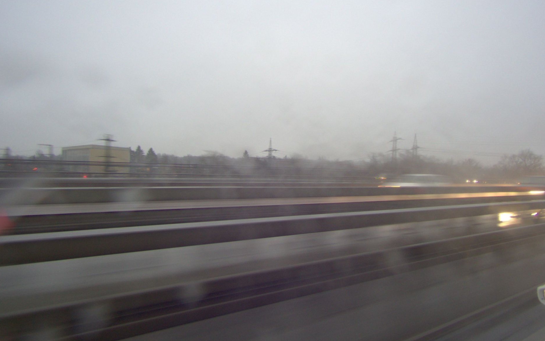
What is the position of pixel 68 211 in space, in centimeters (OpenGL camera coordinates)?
(-236, -45, -333)

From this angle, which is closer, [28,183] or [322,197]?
[28,183]

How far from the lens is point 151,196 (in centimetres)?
338

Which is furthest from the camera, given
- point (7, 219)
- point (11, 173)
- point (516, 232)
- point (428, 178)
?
point (428, 178)

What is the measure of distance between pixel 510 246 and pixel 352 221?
4176 millimetres

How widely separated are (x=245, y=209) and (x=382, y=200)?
325cm

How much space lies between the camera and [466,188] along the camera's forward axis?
692 cm

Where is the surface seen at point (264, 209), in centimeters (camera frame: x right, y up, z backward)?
(-12, -60, -461)

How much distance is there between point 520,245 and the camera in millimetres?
5598

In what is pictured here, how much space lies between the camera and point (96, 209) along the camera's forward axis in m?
3.43

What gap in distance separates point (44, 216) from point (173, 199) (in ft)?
4.53

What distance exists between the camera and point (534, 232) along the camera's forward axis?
500 centimetres

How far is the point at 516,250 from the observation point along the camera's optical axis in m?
5.34

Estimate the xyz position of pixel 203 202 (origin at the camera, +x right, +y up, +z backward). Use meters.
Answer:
(-0.95, -0.43, -3.97)

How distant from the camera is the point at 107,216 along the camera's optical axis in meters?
3.46

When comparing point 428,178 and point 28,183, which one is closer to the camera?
point 28,183

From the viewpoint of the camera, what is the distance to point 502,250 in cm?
517

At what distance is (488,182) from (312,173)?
14649 millimetres

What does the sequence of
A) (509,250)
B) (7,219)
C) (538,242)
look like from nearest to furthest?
(7,219)
(509,250)
(538,242)

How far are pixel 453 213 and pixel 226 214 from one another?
3311mm

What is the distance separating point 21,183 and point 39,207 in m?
0.34

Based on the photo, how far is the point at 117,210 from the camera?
3.27 m

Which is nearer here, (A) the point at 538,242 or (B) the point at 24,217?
(B) the point at 24,217
